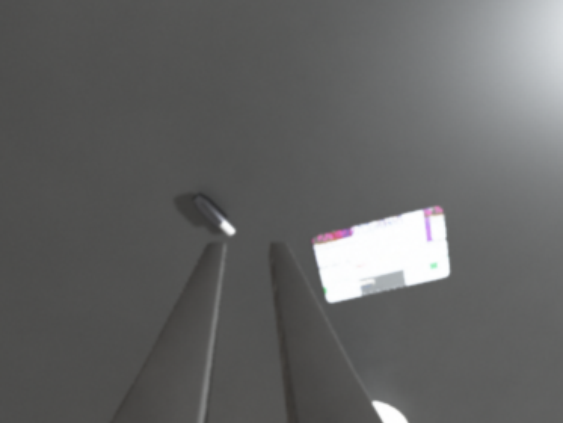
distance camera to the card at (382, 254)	26.5 cm
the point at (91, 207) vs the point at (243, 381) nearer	The point at (91, 207)
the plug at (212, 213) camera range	23.5 cm
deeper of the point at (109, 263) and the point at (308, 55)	The point at (109, 263)
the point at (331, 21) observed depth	21.1 cm
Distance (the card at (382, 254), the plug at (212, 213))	12.1 cm
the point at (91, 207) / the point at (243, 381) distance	18.1 cm
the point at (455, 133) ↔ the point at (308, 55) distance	10.1 cm
